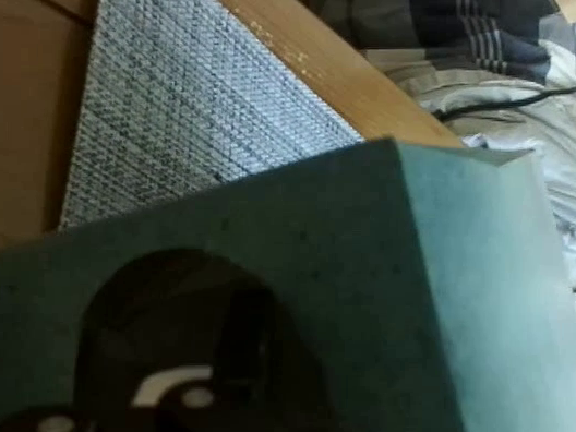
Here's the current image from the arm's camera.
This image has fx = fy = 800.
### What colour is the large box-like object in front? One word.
Green

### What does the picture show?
A close-up of a large box-like object with a dark printed design, in front of a woven grey surface, a strip of wood and some rumpled fabric.

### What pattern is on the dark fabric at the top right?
It has a checked pattern with light stripes.

### does the surface at <244, 199> sit further than 10 inches away from the lens
No

### Is the box @ <335, 242> nearer than 2 inches to the camera or not?
No

### How far from the box @ <335, 242> is the surface at <84, 246>? Reply in plain English.
A straight line from the surface at <84, 246> to the box @ <335, 242> would be 2.3 inches long.

